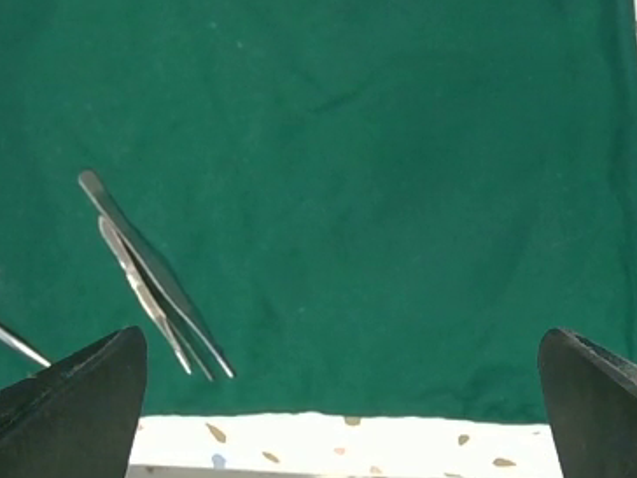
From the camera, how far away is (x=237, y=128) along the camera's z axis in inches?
12.87

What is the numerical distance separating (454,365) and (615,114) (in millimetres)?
145

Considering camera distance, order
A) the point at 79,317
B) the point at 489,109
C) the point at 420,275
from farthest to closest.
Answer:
the point at 79,317, the point at 420,275, the point at 489,109

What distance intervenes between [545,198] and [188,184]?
175 mm

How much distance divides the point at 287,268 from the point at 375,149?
8.3cm

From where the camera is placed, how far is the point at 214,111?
0.327 metres

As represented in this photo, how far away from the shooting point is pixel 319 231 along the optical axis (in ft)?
1.101

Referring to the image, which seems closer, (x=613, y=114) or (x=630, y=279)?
(x=613, y=114)

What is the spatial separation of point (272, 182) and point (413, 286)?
0.084 m

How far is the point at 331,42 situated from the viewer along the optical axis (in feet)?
0.953

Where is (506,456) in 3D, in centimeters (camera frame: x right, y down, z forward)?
(10.2, 11.7, 36.4)

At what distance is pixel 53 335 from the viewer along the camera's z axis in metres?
0.451

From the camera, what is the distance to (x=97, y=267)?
1.329 ft

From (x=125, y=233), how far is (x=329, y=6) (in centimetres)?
17.6

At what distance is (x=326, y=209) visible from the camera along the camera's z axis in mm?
328

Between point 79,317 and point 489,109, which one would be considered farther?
point 79,317

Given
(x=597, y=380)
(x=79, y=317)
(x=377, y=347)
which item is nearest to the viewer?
(x=597, y=380)

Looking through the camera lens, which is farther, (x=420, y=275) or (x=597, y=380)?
(x=420, y=275)

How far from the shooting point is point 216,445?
17.77 inches

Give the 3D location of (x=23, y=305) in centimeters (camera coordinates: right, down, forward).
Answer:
(-18.9, 4.3, 44.7)

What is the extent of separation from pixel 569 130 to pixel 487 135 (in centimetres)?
3.3

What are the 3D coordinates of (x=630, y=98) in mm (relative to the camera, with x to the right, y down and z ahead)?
(118, -53, 256)

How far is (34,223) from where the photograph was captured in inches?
16.05
